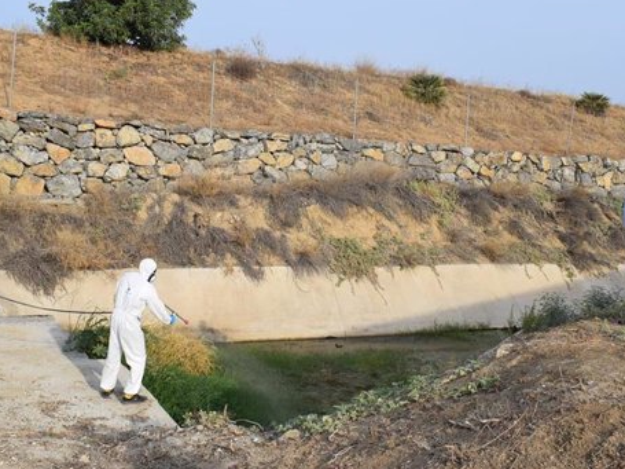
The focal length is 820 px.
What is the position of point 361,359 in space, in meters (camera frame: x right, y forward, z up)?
(0.92, 15.19, -2.33)

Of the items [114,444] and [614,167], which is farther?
[614,167]

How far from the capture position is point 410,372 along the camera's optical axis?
46.2 feet

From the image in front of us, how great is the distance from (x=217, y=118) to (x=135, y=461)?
596 inches

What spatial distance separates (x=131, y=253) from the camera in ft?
53.9

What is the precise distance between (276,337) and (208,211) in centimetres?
340

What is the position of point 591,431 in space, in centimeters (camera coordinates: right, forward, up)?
(204, 598, -143)

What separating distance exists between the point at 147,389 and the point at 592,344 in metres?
5.38

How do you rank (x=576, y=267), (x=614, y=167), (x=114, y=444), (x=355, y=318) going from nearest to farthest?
(x=114, y=444) < (x=355, y=318) < (x=576, y=267) < (x=614, y=167)

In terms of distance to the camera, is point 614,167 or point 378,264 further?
point 614,167

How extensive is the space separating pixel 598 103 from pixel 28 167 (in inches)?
1027

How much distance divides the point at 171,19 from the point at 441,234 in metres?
11.5

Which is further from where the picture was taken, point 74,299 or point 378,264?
point 378,264

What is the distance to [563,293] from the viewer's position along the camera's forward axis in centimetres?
2072

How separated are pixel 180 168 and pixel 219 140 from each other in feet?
4.18

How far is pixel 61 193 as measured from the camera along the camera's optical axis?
684 inches

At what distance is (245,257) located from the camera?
17.4m

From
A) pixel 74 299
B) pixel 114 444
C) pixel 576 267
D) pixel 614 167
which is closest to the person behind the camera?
pixel 114 444

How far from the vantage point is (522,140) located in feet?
90.8

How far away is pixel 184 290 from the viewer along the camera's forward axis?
639 inches

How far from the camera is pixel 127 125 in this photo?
60.3ft

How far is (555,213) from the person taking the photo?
23721 millimetres

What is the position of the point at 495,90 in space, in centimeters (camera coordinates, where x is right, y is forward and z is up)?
(758, 3432, 598)
